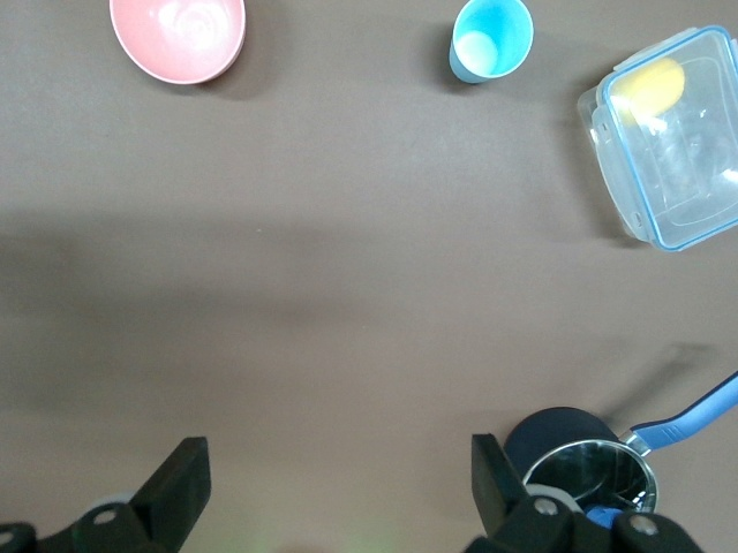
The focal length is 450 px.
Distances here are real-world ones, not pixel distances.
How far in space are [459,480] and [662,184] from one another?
45.7 cm

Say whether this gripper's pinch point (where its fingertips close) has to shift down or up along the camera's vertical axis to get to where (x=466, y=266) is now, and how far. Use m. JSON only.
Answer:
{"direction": "up", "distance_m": 0.074}

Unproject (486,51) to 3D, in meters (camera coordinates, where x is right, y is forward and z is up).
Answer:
(0.127, 0.494, 0.253)

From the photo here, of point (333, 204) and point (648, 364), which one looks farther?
point (648, 364)

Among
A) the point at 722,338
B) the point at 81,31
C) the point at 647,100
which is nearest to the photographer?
the point at 647,100

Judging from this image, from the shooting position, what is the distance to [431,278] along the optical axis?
0.558 metres

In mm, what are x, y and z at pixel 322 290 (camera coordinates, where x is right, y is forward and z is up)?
(-62, 562, -16)

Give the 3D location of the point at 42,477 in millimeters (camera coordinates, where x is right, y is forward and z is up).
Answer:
(-465, 623, -281)

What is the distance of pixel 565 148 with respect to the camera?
52.3 centimetres

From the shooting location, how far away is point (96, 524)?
0.327 feet

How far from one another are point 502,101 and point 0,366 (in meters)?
0.720

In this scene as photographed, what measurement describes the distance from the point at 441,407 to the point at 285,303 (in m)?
0.249

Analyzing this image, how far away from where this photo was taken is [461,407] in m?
0.600

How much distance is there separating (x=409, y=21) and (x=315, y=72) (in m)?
0.119

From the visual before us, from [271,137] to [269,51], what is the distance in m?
0.094

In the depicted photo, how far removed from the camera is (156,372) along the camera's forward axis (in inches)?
23.13

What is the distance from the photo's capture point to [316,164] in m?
0.526

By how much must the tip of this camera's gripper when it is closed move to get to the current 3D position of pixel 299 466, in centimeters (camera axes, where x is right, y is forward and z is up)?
(-9.0, 45.6, -20.2)

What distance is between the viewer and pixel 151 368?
58.6 cm

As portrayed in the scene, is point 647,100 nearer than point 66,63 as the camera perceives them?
Yes

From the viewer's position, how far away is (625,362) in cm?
58.5

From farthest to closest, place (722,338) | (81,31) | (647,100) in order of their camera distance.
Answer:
(722,338) > (81,31) > (647,100)

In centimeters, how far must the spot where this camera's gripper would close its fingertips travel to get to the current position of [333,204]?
40.3

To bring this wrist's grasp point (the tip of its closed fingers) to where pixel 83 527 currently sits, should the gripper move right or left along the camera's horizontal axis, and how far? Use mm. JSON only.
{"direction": "left", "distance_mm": 54}

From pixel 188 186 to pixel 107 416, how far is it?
1.108 feet

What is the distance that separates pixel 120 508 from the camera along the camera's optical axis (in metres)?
0.107

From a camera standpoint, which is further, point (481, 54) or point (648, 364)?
point (648, 364)
